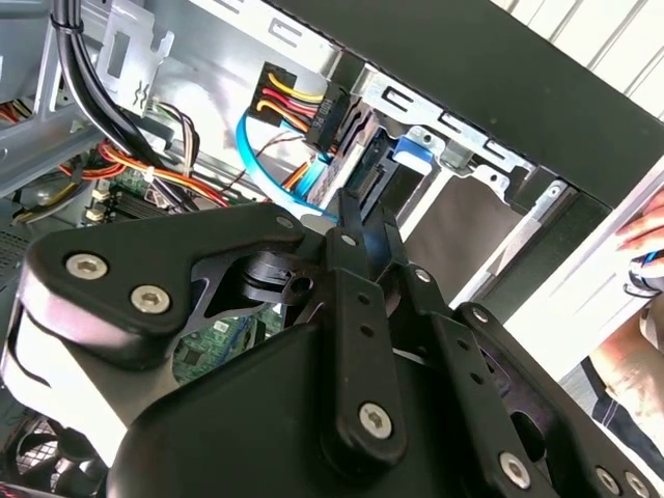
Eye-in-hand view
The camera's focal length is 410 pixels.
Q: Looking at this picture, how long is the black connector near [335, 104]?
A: roughly 2.3 cm
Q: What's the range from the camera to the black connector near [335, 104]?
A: roughly 14.5 cm
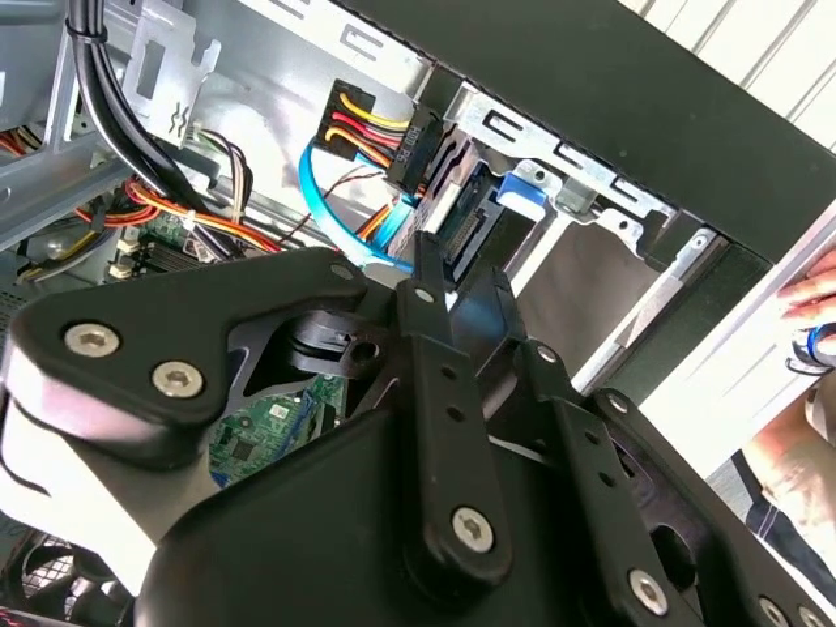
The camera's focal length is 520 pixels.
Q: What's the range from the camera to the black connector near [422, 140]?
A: roughly 14.5 cm
